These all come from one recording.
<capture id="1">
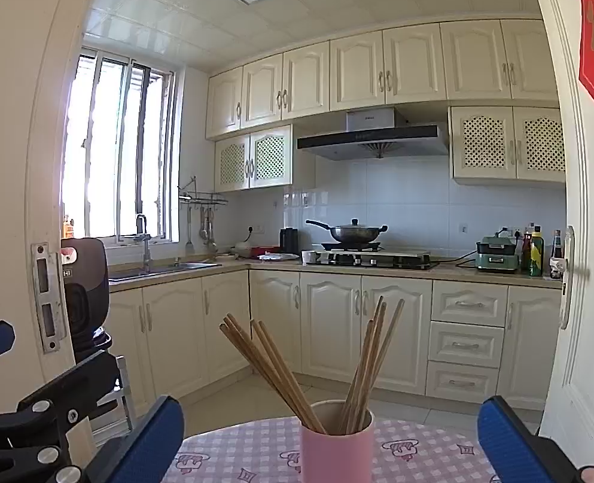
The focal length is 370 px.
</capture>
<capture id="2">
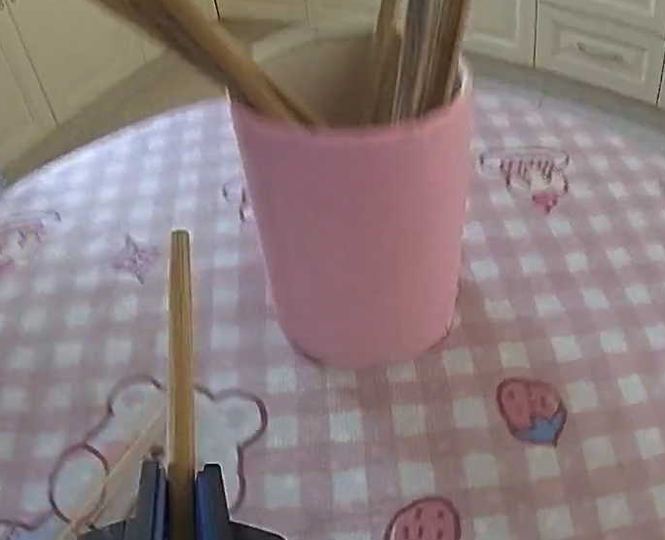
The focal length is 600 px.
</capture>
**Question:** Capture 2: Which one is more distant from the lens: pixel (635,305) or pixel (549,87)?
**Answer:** Pixel (549,87)

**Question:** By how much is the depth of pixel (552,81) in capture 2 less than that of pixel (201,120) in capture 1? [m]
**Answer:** 1.07 m

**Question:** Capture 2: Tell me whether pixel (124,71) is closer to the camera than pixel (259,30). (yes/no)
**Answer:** Yes

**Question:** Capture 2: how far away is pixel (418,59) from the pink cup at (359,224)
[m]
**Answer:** About 0.06 m

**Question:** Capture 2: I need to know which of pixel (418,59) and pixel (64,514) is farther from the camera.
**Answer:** Pixel (64,514)

